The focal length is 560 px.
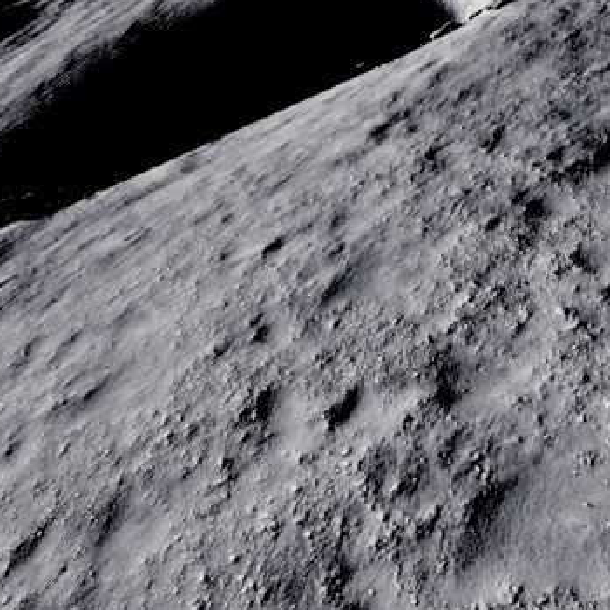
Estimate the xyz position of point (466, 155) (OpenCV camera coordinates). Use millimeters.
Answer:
(2660, -2525, 9683)

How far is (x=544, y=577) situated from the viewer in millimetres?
4454

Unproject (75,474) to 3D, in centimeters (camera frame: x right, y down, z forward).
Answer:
(-302, 222, 706)

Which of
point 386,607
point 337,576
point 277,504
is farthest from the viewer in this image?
point 277,504

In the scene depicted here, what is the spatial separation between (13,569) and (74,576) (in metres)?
0.97

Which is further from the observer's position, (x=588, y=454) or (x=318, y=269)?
(x=318, y=269)

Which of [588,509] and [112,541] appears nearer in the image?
[588,509]

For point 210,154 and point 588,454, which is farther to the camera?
point 210,154

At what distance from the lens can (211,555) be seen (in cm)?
552

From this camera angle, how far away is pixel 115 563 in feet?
19.1

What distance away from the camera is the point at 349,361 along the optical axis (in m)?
6.92

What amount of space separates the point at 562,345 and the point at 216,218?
7390 mm

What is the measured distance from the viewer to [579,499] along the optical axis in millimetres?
4810

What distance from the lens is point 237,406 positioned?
6.98 metres

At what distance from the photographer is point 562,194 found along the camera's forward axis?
7.95 meters

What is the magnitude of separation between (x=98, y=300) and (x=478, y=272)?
705cm

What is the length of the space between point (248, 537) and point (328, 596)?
1.04 m

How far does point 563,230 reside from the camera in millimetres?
7369

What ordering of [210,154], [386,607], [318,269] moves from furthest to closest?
[210,154]
[318,269]
[386,607]

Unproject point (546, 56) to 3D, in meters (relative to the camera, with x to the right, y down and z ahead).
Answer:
(4.73, -4.96, 11.55)

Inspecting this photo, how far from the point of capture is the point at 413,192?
939 centimetres

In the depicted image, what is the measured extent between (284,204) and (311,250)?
199 centimetres

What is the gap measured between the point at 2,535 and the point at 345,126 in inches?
405
